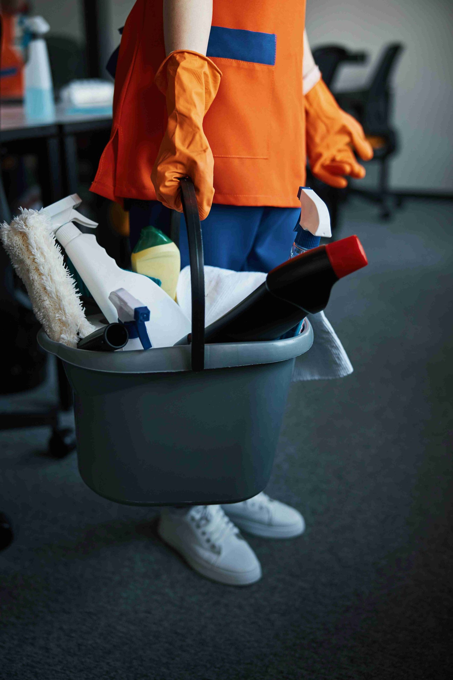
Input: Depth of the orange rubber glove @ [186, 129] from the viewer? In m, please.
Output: Around 1.05 m
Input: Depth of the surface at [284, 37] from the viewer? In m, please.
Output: Around 1.20 m
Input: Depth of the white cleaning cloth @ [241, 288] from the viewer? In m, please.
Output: Around 1.15 m
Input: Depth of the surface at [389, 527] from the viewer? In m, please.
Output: Around 1.61 m
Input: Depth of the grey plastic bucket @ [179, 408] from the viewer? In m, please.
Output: Around 1.01 m
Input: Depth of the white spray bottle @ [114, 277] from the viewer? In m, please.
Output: Around 1.08 m
